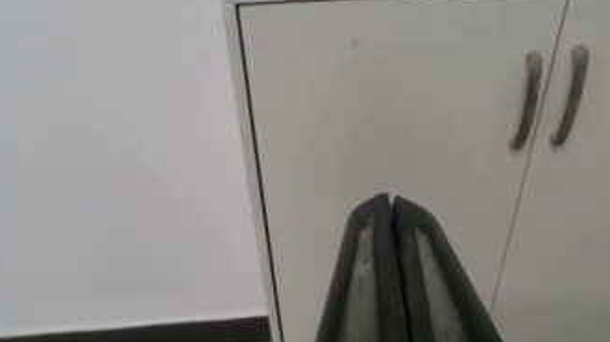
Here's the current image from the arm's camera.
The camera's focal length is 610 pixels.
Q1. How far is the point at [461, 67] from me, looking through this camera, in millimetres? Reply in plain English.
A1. Looking through the camera, the point at [461, 67] is about 503 millimetres away.

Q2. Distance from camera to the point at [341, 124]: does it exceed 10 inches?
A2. yes

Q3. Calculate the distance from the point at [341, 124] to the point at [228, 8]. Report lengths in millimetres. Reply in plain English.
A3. Taking depth into account, the point at [341, 124] and the point at [228, 8] are 136 millimetres apart.

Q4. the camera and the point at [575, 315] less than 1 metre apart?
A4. yes

